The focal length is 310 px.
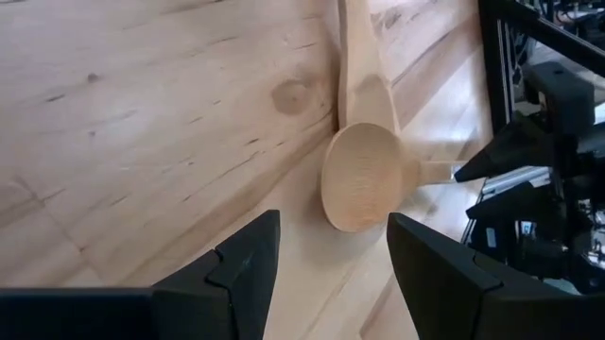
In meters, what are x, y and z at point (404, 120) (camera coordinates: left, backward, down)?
(-0.081, -0.248, -0.042)

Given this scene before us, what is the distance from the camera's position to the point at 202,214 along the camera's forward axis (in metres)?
0.115

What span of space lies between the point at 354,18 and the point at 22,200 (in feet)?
0.536

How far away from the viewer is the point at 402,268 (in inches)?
3.59

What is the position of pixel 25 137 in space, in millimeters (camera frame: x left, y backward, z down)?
(72, -78, -9)

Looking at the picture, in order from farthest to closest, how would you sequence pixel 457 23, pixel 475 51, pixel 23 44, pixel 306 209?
pixel 475 51 → pixel 457 23 → pixel 306 209 → pixel 23 44

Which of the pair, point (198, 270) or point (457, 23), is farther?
point (457, 23)

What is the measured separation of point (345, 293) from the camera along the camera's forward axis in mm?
187

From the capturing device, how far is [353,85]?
17.0 centimetres

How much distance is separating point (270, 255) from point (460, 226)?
1.154 ft

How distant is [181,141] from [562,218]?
0.340 metres

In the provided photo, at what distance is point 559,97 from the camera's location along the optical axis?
8.61 inches

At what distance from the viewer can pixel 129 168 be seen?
0.316 ft

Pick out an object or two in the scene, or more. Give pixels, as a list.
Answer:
- wooden spoon (364, 175)

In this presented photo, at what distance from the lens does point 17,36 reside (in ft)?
0.251

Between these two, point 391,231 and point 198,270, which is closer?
point 198,270

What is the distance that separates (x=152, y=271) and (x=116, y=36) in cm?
7.6

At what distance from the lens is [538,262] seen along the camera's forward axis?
561mm
